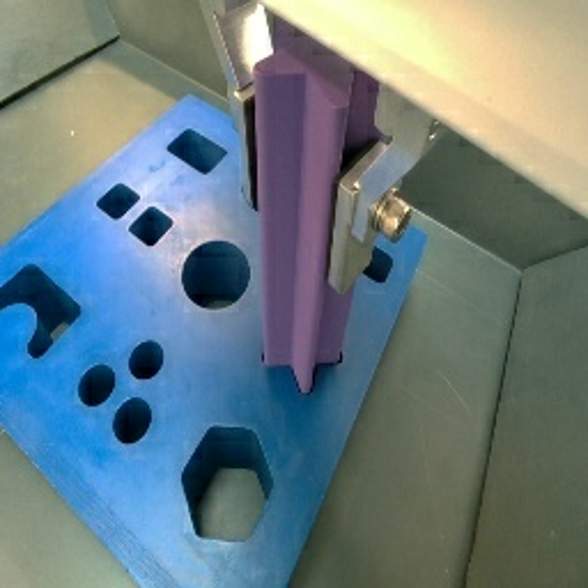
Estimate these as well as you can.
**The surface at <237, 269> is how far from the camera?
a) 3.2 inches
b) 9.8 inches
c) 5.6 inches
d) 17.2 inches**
b) 9.8 inches

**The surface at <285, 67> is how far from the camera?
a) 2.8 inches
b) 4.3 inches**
b) 4.3 inches

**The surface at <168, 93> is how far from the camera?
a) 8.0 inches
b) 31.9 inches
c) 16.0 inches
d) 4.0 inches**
c) 16.0 inches

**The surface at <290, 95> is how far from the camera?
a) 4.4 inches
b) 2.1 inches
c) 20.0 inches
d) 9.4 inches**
a) 4.4 inches

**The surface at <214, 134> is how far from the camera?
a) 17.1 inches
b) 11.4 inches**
b) 11.4 inches

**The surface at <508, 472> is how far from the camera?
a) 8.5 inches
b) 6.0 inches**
a) 8.5 inches

